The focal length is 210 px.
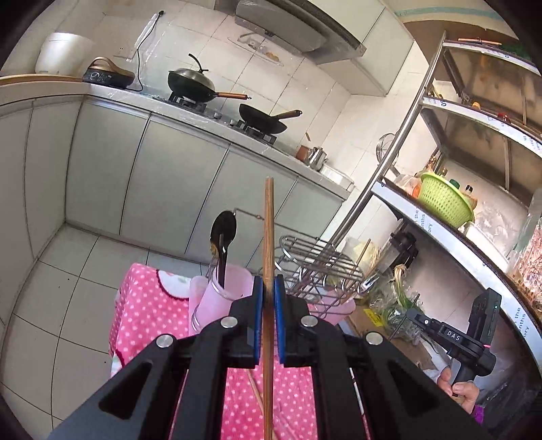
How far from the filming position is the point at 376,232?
0.996 meters

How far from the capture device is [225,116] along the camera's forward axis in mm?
1253

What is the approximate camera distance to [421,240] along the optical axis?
2.478ft

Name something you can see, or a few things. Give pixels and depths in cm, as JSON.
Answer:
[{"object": "wooden chopstick", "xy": [268, 250], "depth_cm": 12.7}]

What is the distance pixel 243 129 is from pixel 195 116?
0.412 metres

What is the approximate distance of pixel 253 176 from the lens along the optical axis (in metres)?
0.990

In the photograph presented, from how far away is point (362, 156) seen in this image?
47.00 inches

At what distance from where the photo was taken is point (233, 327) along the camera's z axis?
77 mm

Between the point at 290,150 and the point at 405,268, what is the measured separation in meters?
1.240

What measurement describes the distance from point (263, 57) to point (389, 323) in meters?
1.654

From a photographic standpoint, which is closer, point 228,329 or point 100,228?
point 228,329

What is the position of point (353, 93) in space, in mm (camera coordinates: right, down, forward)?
(703, -1126, 1362)

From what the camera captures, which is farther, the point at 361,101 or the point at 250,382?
the point at 361,101

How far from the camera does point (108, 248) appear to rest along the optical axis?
87.2 centimetres

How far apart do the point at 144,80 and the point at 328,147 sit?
1.448 m

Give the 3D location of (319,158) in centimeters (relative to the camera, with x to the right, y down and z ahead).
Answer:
(33.6, -47.0, 130.7)

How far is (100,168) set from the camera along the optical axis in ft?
2.305

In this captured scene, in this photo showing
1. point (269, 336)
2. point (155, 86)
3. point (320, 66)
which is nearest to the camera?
point (269, 336)
